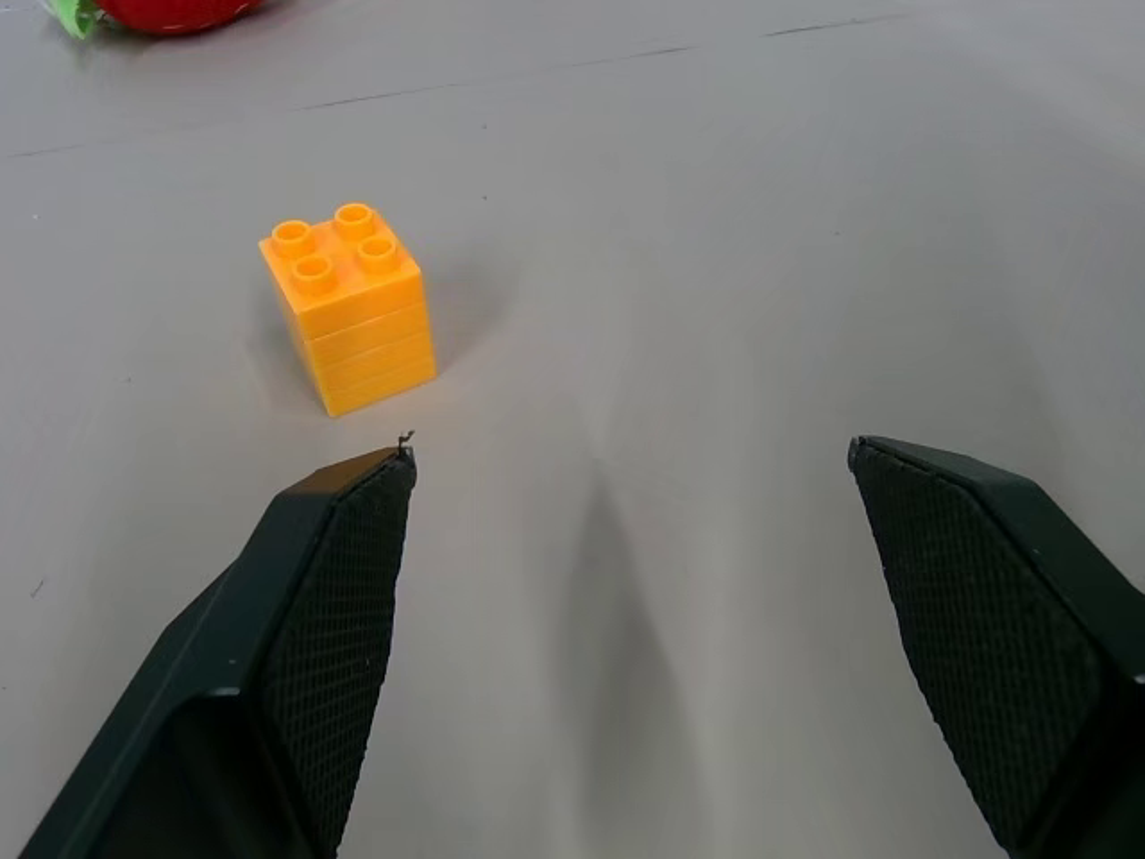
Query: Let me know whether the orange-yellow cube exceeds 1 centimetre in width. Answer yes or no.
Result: Yes
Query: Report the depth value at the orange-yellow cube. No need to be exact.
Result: 17 centimetres
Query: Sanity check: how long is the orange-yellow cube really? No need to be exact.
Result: 5 centimetres
